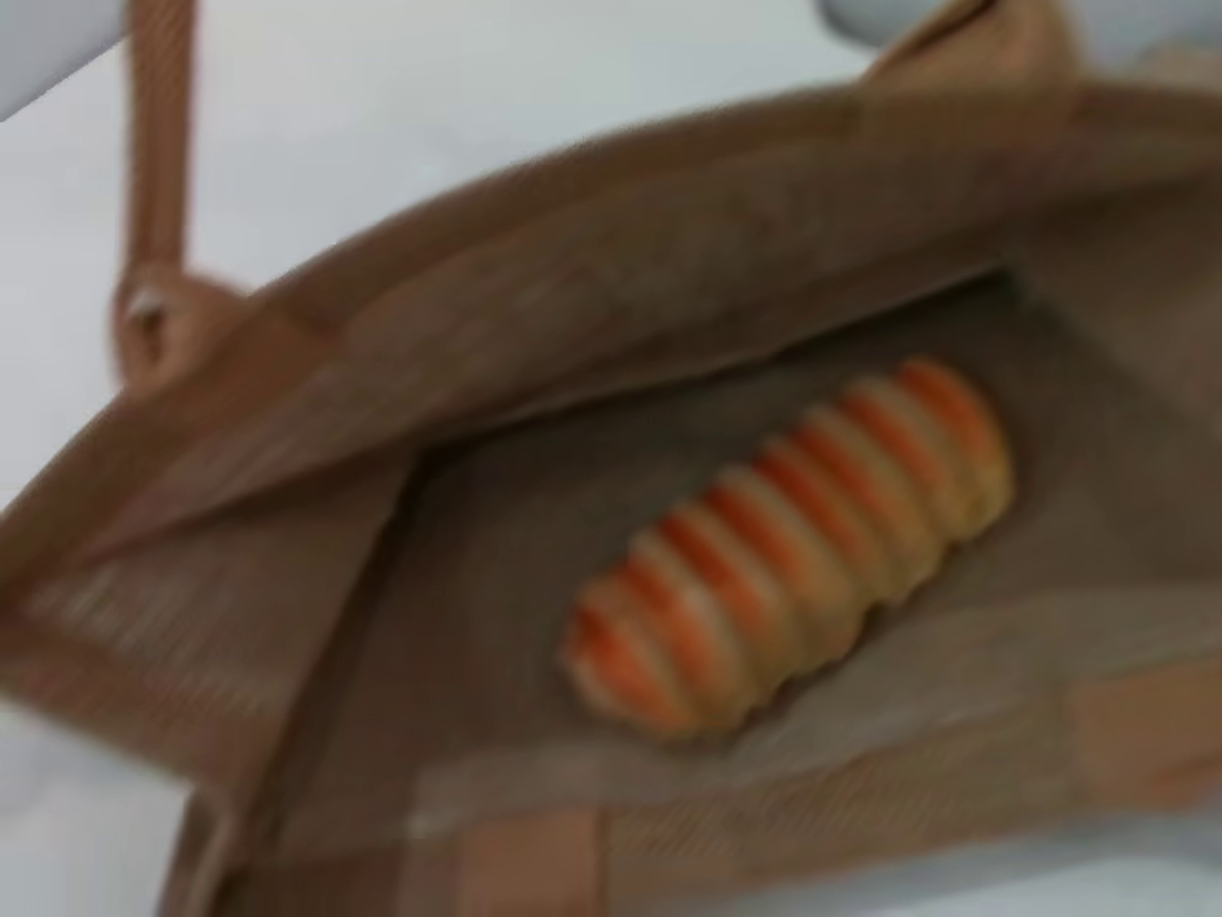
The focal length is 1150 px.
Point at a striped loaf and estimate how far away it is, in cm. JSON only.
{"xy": [749, 587], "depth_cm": 31.1}
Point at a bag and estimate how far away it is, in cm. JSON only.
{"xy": [291, 577], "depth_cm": 31.0}
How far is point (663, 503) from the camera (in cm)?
38.5
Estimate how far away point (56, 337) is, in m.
0.58
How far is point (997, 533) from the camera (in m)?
0.34
